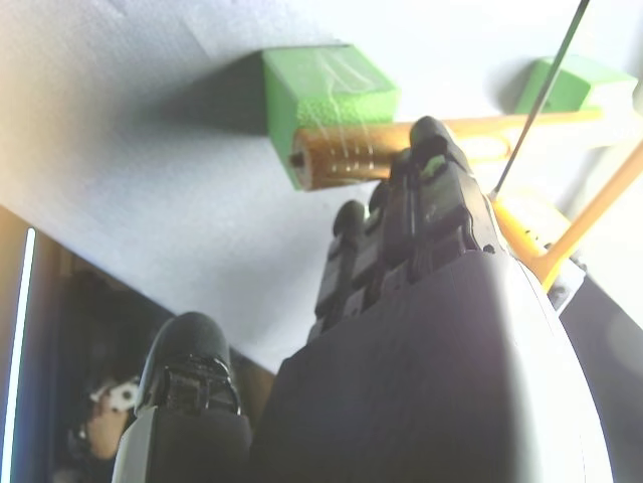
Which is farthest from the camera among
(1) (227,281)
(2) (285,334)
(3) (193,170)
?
(2) (285,334)

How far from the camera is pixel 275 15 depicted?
0.18 metres

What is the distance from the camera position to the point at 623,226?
1.738 ft

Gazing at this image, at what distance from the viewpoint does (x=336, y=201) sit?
0.31m

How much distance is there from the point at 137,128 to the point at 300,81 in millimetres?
104

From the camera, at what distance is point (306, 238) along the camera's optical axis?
332 mm

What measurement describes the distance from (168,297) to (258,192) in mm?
138

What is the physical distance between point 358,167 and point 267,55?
9.2 centimetres

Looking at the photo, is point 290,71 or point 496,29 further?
point 496,29

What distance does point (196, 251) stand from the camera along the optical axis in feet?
0.93

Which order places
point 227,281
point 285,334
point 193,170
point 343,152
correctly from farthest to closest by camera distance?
1. point 285,334
2. point 227,281
3. point 193,170
4. point 343,152

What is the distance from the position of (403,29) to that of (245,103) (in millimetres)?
119

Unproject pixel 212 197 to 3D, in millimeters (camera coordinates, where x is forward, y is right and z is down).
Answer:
(253, -100, -45)

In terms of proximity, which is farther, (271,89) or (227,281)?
(227,281)

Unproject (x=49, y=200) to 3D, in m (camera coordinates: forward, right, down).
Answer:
(0.201, -0.182, -0.035)

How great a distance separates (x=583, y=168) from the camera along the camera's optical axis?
52.6 centimetres

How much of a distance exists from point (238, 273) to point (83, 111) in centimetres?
18.2

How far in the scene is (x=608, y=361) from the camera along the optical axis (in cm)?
61.0

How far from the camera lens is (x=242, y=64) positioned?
196 mm

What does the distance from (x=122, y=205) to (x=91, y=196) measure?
18 millimetres

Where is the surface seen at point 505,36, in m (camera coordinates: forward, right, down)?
(0.265, 0.131, -0.178)

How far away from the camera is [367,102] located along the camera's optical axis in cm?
17.3
